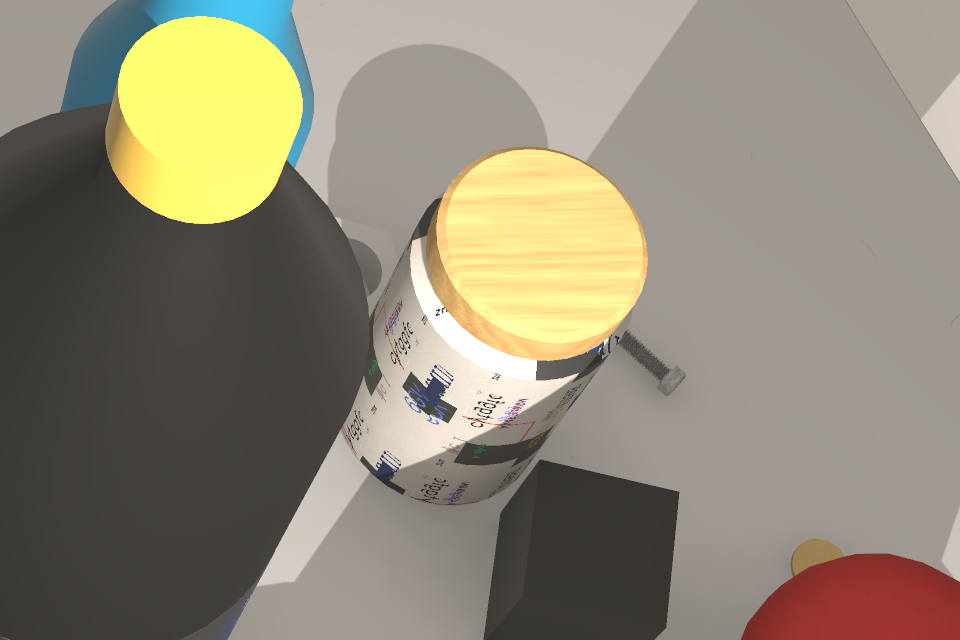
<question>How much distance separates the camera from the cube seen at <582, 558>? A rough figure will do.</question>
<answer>~0.68 meters</answer>
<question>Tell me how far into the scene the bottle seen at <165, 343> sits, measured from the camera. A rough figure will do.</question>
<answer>~0.42 meters</answer>
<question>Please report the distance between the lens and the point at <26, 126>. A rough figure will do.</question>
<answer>~0.47 meters</answer>
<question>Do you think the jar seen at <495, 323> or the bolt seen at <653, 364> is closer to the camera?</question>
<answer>the jar</answer>
